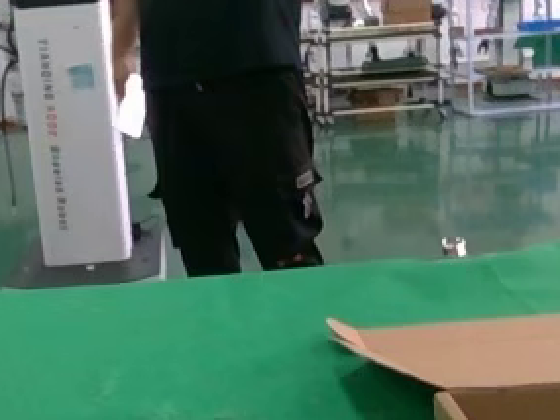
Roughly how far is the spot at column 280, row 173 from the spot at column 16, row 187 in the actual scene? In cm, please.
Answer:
about 381.0 cm
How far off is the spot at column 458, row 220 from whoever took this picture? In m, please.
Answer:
about 3.726 m
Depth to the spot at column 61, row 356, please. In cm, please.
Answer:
about 69.0 cm
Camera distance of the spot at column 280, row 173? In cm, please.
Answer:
about 156.2 cm
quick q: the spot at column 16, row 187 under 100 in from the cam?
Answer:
nope
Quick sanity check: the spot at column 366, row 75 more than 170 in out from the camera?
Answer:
yep
